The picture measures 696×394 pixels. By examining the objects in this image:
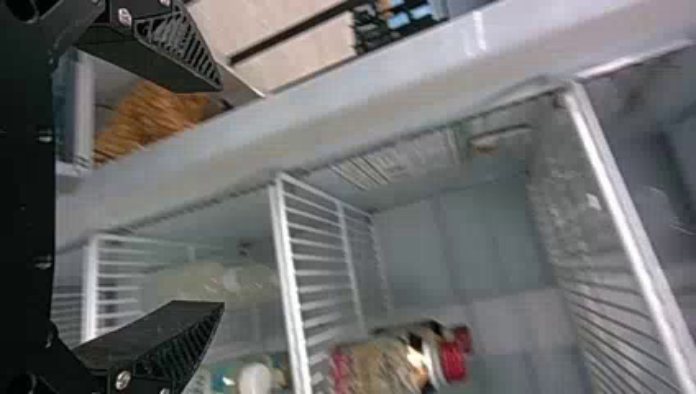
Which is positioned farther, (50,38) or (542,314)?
(542,314)

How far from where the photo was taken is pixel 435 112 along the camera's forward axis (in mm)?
329

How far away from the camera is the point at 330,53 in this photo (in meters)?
2.516

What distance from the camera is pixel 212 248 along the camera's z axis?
660mm

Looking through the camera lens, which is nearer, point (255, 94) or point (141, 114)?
point (141, 114)

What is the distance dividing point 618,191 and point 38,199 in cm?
31.8

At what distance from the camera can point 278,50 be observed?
68.78 inches

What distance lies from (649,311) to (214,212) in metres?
0.461

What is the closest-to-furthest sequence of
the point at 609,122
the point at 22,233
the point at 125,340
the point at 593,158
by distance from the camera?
1. the point at 22,233
2. the point at 125,340
3. the point at 593,158
4. the point at 609,122

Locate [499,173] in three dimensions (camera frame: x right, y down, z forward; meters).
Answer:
(0.236, -0.036, 0.575)

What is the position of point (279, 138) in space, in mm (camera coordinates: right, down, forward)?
(-67, -52, 325)

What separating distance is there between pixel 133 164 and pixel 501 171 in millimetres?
507

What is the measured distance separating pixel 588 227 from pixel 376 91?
9.58 inches

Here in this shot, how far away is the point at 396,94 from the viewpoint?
289mm

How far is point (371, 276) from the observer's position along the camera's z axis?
0.598m

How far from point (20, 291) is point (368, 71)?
259mm

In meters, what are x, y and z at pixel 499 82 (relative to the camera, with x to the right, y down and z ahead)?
(0.124, -0.095, 0.300)

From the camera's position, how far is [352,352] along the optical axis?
1.140 ft

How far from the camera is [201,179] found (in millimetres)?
377

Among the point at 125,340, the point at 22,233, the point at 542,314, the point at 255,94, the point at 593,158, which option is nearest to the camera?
the point at 22,233

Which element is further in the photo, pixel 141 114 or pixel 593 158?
pixel 141 114

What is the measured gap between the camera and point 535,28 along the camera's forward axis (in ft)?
0.825

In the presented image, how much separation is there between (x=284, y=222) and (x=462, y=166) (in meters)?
0.278
